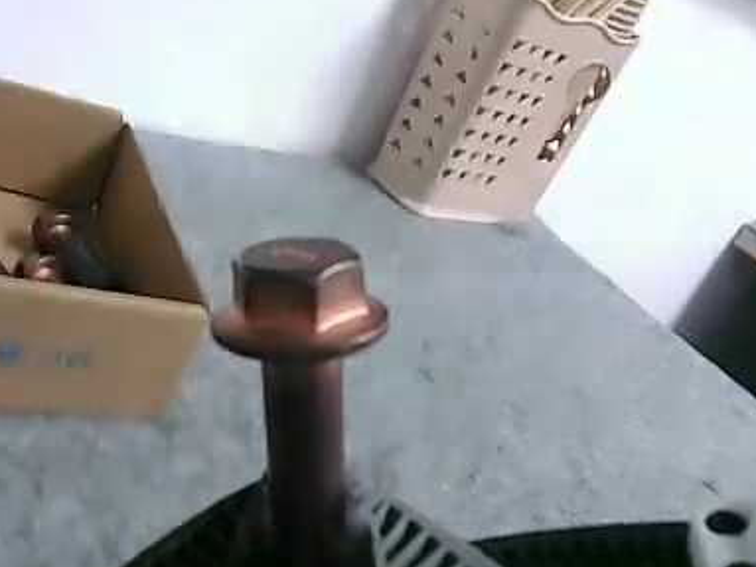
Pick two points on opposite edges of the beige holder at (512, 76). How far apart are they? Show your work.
Real size ≈ 14.7 cm
Edges: (449, 218), (548, 7)
Size in pixels = √((548 - 449)² + (218 - 7)²) = 233 px
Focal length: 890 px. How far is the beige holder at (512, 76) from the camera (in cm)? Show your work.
Depth = focal length × real size / size in pixels = 890 × 14.7 / 233 = 56.2 cm
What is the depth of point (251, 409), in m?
0.35
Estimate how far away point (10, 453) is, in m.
0.28
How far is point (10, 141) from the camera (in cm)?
38.2
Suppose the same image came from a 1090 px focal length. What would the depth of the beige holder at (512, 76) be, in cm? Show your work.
Depth = focal length × real size / size in pixels = 1090 × 14.7 / 233 = 68.8 cm
